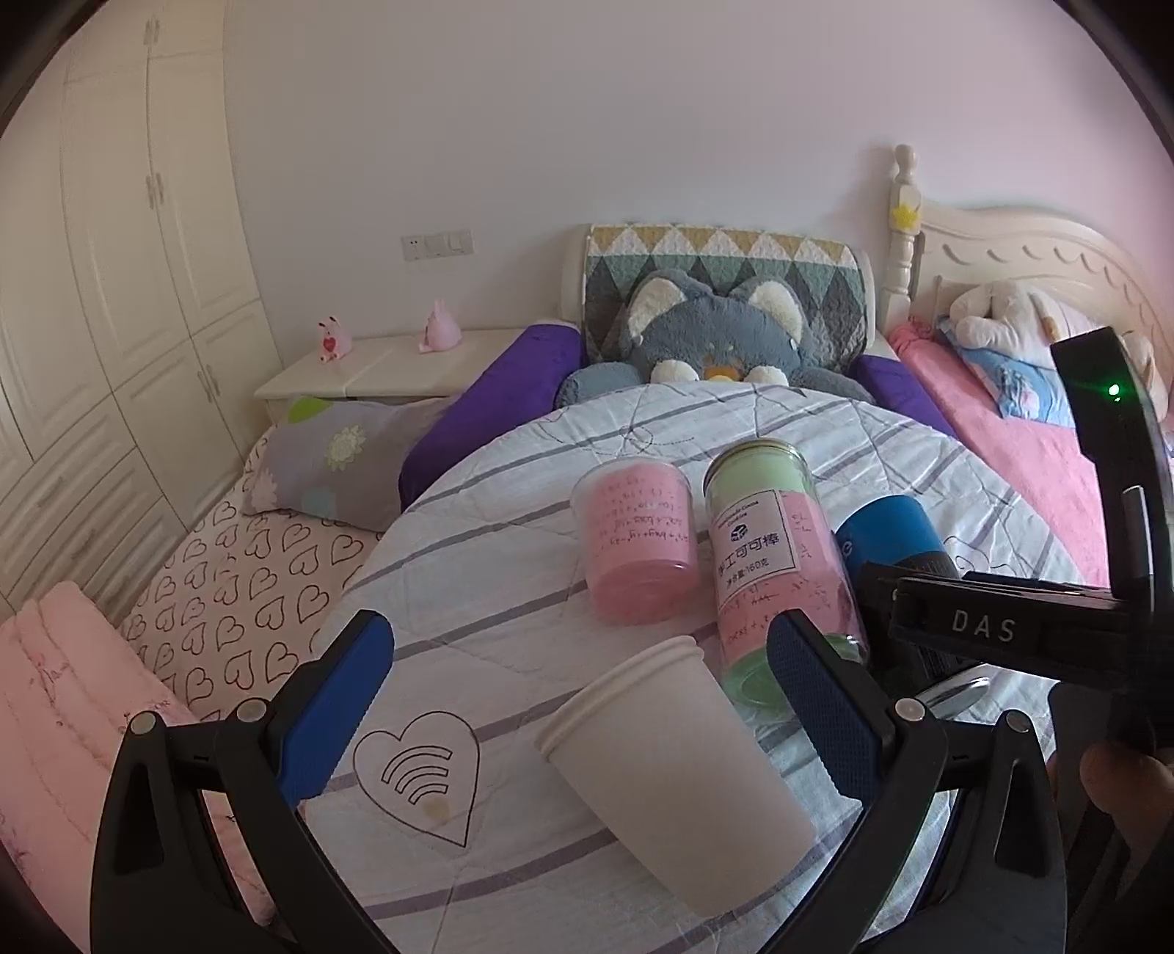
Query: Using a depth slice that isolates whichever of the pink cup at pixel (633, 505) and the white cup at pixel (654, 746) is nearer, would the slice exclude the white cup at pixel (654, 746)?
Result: no
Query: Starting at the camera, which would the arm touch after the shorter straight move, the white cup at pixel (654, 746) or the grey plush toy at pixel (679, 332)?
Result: the white cup
